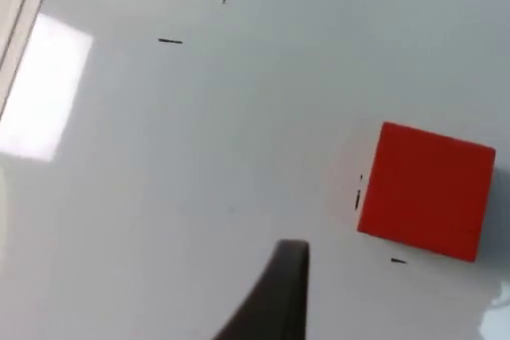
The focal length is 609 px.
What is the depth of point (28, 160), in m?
0.335
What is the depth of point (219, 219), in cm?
31.6
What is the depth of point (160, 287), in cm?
31.2
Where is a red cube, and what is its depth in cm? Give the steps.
Pixel: (428, 189)
Edges: (371, 177), (485, 205)
Apparent span = √((485 − 371)² + (205 − 177)²) = 117 px
True span ≈ 4.8 cm
Depth = focal length × true span ÷ apparent span = 609 × 4.8 ÷ 117 = 25.0 cm
